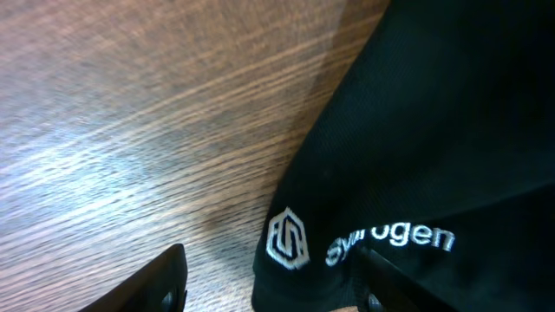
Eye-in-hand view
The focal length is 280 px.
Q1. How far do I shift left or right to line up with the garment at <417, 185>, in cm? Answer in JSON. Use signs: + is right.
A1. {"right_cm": 4.7}

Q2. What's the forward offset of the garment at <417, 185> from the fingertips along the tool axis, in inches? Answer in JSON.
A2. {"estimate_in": 0.3}

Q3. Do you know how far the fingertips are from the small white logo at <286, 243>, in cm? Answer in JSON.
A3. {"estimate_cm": 1.0}

